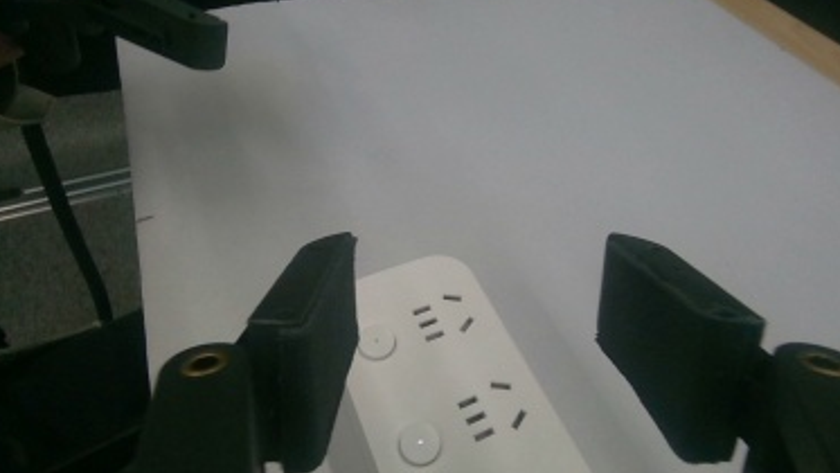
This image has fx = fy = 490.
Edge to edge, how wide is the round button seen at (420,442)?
1.4 centimetres.
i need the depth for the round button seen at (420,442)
17.1 centimetres.
